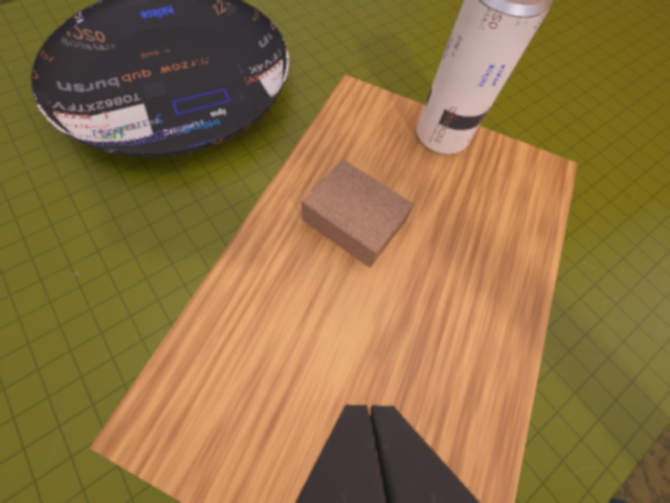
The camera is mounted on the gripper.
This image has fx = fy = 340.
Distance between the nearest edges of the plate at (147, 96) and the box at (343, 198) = 8.8cm
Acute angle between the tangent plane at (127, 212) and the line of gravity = 90 degrees
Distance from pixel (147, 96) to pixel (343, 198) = 23.1cm
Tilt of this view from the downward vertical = 25 degrees
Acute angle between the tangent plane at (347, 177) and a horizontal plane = 0 degrees
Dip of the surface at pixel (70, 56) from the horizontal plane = 31 degrees
